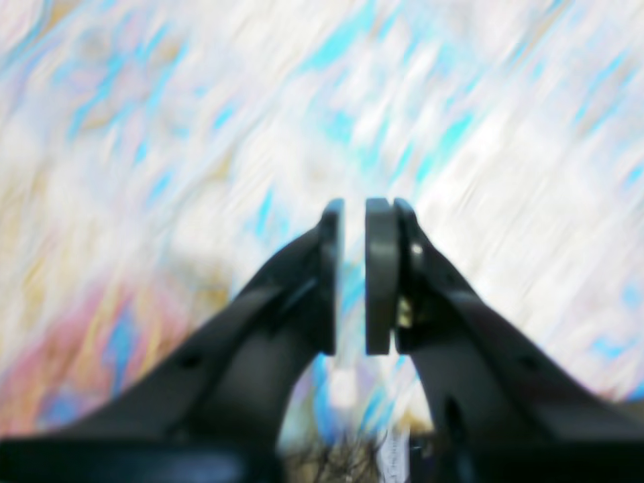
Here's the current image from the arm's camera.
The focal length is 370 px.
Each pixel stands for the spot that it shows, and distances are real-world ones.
measured distance point [193, 195] to point [18, 335]:
89 millimeters
point [357, 212] depth:
177 millimeters
depth of point [34, 326]:
165 millimeters
range offset point [384, 156] behind point [585, 404]:
131 millimeters
point-to-point distance point [384, 156]–point [585, 404]:
147 millimeters
3D distance between point [604, 196] and point [34, 326]:
279 millimeters
estimated depth of point [18, 335]:
164 millimeters
